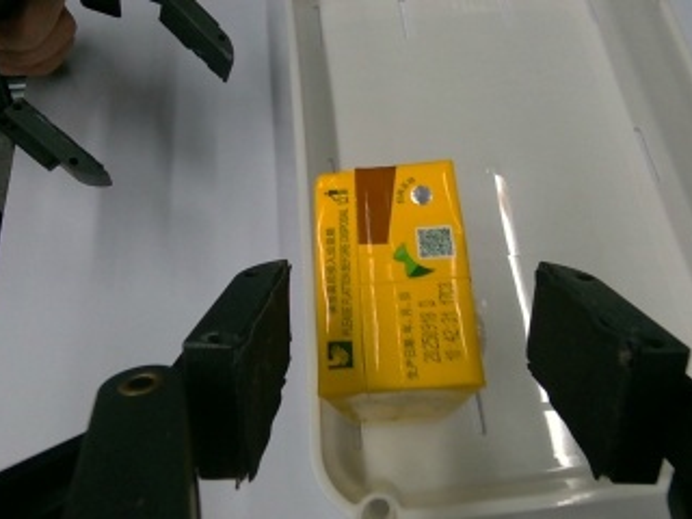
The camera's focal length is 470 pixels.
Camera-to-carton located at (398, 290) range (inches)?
4.7 in.
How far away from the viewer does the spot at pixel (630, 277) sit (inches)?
Depth: 8.9 in.
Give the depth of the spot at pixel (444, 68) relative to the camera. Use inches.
Somewhere near 11.1 in.
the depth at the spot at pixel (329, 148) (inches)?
The spot at pixel (329, 148) sits about 10.3 in away.
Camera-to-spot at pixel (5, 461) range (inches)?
Maybe 8.5 in.
